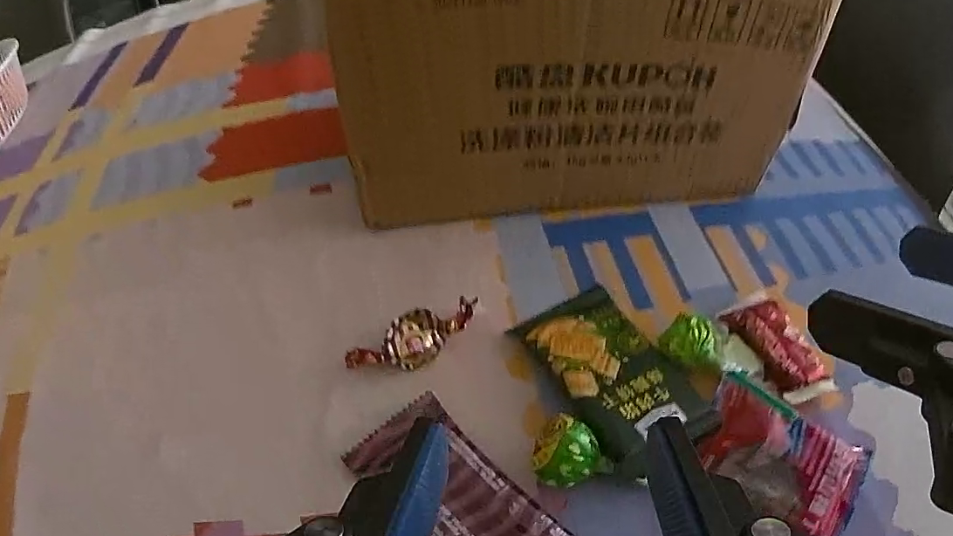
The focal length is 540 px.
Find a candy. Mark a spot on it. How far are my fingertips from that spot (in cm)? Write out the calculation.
Where the fingertips would meet: at (545, 434), depth ≈ 13.1 cm
Candy: at (414, 340), depth ≈ 21.6 cm
Ahead = object depth − fingertip depth = 21.6 − 13.1 = 8.5 cm
Right of the fingertips ≈ -5.4 cm
Down from the fingertips ≈ -1.6 cm
Total distance = √(ahead² + right² + down²) = √(8.5² + (-5.4)² + (-1.6)²) = 10.2 cm
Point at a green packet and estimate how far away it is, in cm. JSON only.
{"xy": [623, 384], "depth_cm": 21.0}
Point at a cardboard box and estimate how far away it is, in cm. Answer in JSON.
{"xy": [536, 44], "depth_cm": 19.9}
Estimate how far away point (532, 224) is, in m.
0.282
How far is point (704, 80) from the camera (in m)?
0.228
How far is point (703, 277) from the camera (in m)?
0.270
